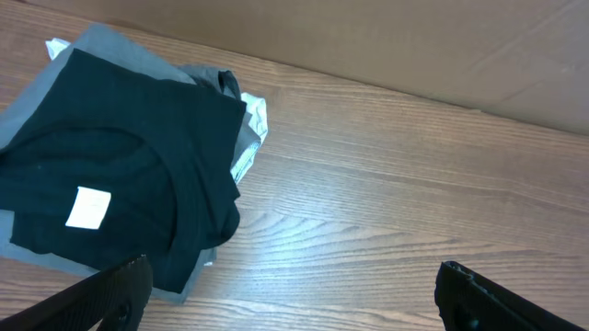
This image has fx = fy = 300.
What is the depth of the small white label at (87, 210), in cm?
26.9
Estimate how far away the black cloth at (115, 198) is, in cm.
29.8
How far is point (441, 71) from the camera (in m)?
0.49
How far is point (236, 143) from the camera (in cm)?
35.3
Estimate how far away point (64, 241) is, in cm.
26.3
